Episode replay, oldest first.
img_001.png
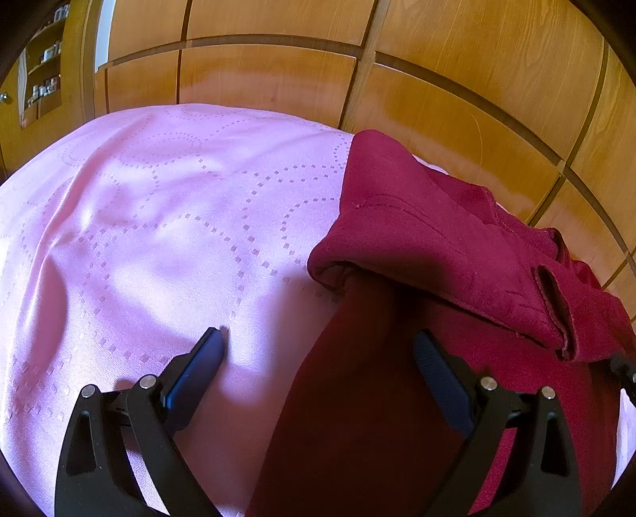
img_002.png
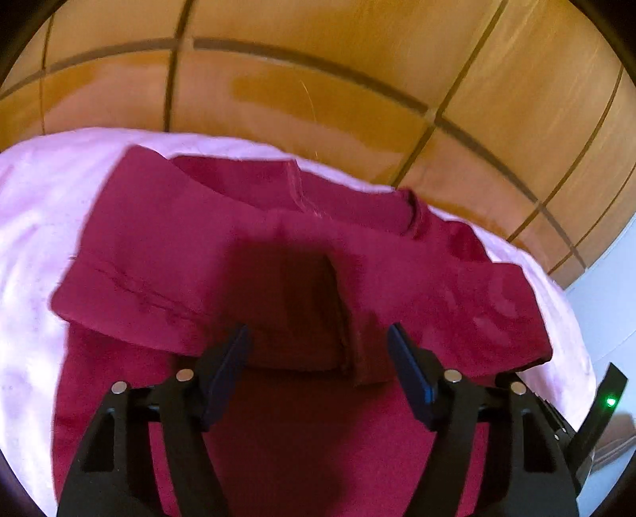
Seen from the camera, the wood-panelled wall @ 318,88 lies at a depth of 28.3 centimeters.
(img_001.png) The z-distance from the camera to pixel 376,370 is 10.3 centimeters.
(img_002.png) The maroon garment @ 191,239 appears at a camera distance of 15.2 centimeters.
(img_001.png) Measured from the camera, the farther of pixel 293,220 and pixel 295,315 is pixel 293,220.
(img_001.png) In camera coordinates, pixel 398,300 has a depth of 12.1 centimeters.
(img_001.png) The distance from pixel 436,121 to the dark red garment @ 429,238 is 31.7 centimeters.
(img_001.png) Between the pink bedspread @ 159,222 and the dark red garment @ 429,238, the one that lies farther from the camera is the pink bedspread.
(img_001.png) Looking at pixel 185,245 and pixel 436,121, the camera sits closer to pixel 185,245.
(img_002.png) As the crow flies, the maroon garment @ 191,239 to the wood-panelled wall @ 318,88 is 28.3 centimeters.
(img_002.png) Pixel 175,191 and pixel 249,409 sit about 16.2 centimeters from each other.
